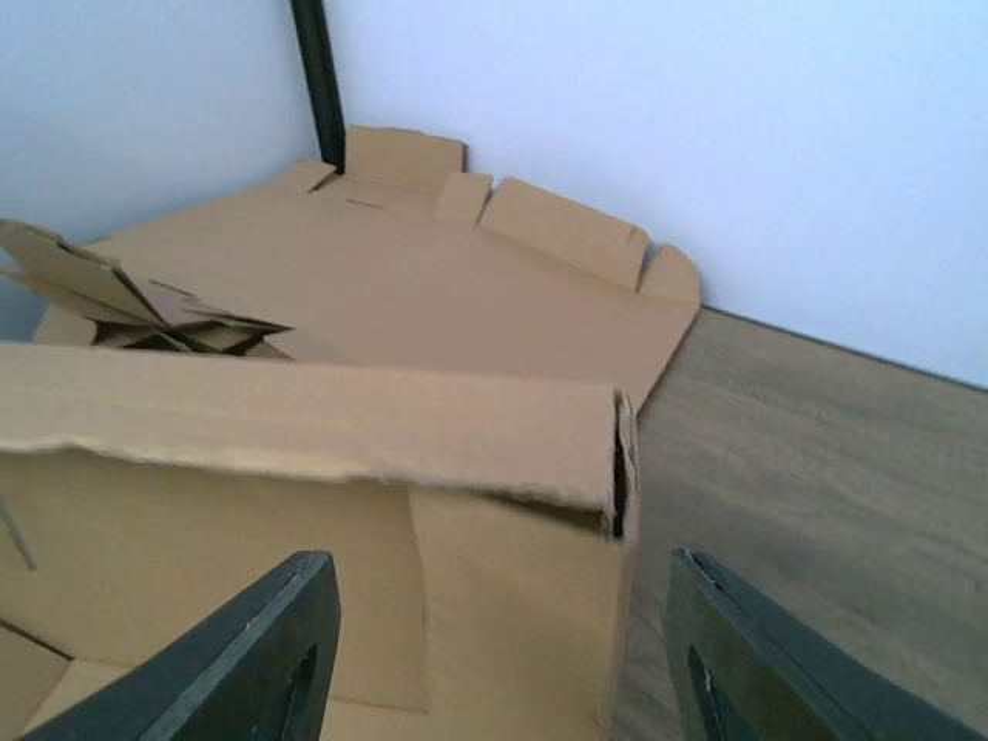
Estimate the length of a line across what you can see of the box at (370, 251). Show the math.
True size ~ 57.2 cm
Endpoints: (137, 226), (698, 288)
Apparent size = sqrt((698 - 137)**2 + (288 - 226)**2) = 564 px
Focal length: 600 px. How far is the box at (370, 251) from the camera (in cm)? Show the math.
Depth = focal length * true size / apparent size = 600 * 57.2 / 564 = 60.9 cm
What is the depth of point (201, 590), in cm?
25.3
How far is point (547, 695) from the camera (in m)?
0.17
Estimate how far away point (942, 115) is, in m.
0.40
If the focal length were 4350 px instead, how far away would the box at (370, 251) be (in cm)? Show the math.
Depth = focal length * true size / apparent size = 4350 * 57.2 / 564 = 441.2 cm
